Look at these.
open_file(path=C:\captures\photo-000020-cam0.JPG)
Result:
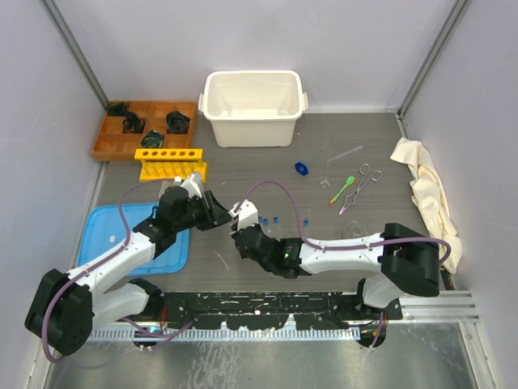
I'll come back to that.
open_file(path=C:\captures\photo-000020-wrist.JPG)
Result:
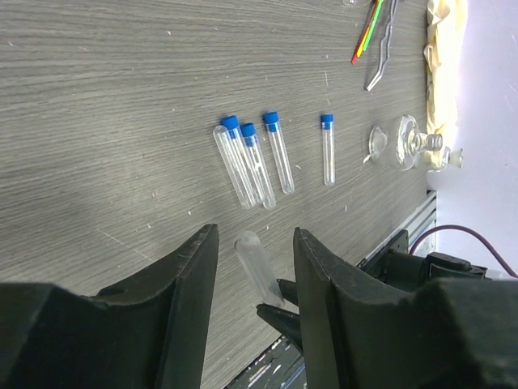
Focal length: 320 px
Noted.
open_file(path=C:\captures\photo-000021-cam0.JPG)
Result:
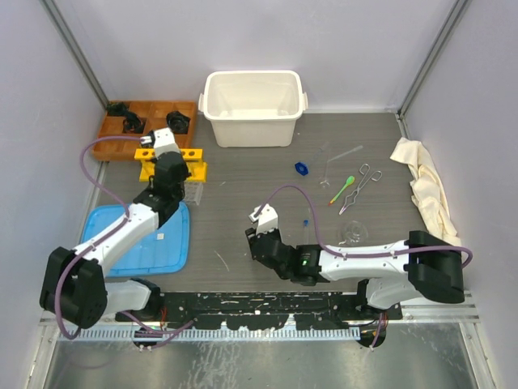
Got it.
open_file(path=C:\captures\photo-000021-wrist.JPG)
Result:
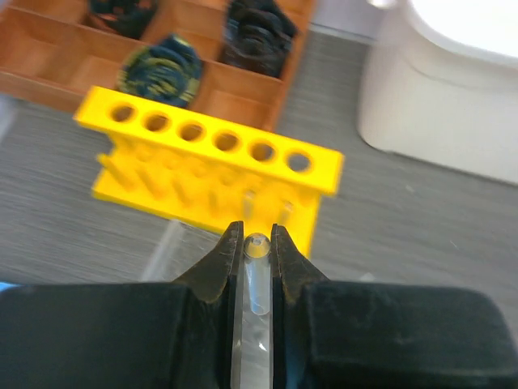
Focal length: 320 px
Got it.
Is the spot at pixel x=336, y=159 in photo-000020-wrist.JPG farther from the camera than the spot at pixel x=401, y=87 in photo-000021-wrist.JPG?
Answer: yes
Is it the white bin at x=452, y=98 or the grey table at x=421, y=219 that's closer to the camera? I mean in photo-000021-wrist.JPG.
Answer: the white bin
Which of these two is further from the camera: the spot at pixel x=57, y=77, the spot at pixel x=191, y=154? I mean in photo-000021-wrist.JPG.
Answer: the spot at pixel x=57, y=77
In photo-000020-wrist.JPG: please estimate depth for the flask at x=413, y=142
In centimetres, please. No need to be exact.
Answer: approx. 44 centimeters
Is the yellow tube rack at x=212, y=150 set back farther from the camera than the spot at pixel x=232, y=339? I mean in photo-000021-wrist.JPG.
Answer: yes
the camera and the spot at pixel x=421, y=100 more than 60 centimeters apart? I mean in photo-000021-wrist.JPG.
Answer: no
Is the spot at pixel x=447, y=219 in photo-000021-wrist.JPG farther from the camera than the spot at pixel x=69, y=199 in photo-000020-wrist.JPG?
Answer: yes
